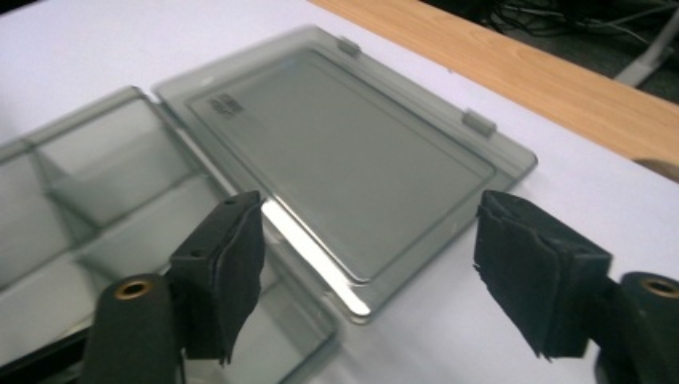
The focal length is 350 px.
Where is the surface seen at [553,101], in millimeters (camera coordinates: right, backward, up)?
(163, -263, 69)

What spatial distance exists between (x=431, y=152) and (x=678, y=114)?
0.190 meters

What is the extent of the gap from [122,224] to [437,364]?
0.188 metres

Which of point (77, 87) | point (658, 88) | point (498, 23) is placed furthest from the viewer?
point (498, 23)

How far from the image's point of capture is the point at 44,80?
295 millimetres

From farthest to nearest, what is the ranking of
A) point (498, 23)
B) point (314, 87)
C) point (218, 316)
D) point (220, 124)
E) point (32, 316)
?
point (498, 23), point (314, 87), point (220, 124), point (32, 316), point (218, 316)

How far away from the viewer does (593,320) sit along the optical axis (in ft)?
0.216

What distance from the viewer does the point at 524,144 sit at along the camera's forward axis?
0.719 ft

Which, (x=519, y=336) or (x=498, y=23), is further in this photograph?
(x=498, y=23)

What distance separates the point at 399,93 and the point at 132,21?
28.6 centimetres

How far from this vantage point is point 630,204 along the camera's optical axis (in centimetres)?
19.3

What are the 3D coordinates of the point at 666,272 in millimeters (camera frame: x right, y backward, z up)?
(162, -171, -40)

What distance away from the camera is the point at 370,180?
20.8cm

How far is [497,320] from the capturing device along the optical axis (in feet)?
0.535

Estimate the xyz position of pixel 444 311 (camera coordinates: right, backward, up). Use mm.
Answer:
(51, -167, -58)

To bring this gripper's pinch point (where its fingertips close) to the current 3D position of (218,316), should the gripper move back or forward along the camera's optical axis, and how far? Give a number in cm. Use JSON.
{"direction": "back", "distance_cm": 4.6}

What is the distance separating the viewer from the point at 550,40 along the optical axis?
1.369 meters

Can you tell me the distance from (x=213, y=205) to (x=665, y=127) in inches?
12.12

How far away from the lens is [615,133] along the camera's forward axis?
0.785 ft

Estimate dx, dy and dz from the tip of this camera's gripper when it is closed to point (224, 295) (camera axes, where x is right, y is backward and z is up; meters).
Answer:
(-0.031, 0.043, -0.014)

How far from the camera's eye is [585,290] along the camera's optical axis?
2.60 inches

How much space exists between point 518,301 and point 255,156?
17.3 cm

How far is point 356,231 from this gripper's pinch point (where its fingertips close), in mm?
76

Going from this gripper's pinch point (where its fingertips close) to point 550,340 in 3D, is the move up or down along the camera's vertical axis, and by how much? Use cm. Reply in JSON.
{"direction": "down", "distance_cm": 2.4}

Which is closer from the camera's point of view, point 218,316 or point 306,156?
point 218,316

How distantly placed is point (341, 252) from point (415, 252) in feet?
0.124

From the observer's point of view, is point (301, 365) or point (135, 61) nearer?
point (301, 365)
